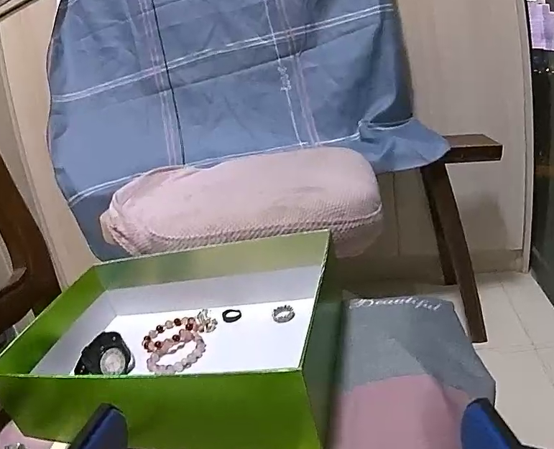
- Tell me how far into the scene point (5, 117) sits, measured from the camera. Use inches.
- approximately 49.9 in
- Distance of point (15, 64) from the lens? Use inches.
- approximately 48.1 in
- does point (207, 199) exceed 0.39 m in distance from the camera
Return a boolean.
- true
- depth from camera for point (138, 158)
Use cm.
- approximately 109.2 cm
